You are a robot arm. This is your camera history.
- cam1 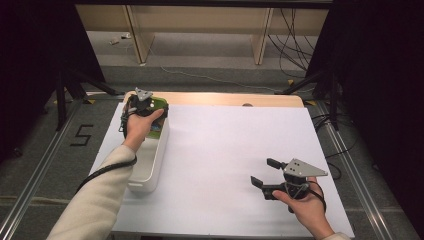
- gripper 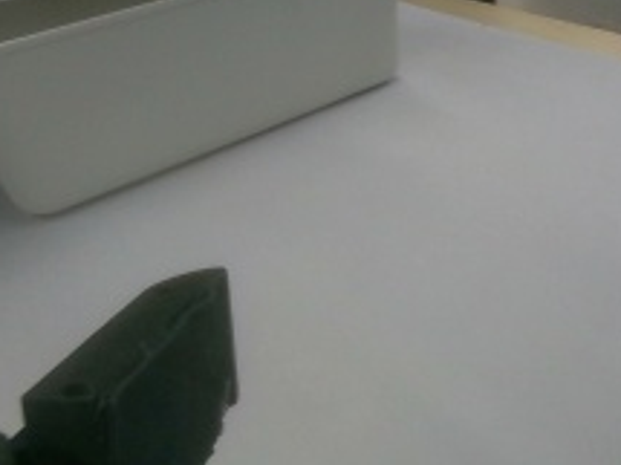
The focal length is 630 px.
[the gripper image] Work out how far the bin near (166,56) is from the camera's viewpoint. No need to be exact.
about 36 cm
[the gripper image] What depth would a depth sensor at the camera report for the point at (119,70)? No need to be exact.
about 35 cm
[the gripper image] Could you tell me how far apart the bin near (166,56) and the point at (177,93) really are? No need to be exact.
about 2 cm
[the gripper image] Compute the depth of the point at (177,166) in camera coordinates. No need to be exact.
about 41 cm
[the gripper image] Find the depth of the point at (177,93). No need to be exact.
about 38 cm
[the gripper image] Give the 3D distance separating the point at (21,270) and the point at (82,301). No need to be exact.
about 5 cm
